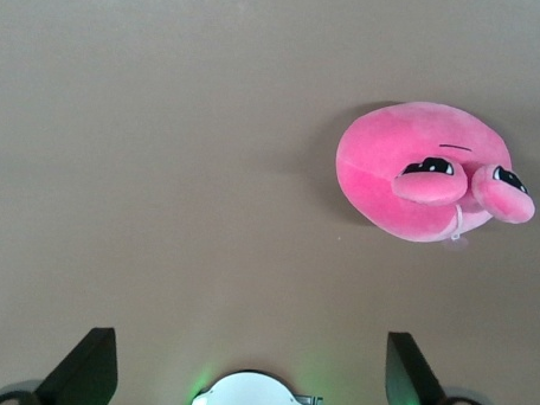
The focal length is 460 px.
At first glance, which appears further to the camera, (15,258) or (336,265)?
(15,258)

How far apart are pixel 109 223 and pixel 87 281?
0.353 ft

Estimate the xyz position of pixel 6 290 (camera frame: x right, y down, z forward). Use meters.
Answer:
(-0.409, 0.137, 0.721)

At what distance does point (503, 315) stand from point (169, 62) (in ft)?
1.87

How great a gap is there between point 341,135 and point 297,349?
1.098ft

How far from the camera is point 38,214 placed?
66.8 cm

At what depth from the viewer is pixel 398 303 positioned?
654mm

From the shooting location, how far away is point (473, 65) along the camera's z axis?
53.3 centimetres

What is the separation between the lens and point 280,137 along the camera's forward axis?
59.0cm

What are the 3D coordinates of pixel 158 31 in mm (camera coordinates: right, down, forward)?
(-137, -210, 558)

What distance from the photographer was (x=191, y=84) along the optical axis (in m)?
0.58

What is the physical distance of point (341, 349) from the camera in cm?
69.2

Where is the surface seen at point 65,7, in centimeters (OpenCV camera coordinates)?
(-25.2, -24.0, 56.0)

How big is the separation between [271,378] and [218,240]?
238 mm

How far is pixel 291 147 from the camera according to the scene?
0.59m

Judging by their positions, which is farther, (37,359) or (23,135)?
(37,359)

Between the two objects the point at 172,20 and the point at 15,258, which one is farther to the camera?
the point at 15,258

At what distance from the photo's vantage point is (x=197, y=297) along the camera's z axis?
2.257ft

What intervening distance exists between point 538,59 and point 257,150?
0.35 m

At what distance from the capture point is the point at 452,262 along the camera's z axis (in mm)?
624

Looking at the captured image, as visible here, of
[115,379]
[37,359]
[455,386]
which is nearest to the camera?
[115,379]

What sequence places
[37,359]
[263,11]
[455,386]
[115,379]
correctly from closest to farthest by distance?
[115,379] → [263,11] → [455,386] → [37,359]

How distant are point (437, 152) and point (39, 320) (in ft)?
2.12
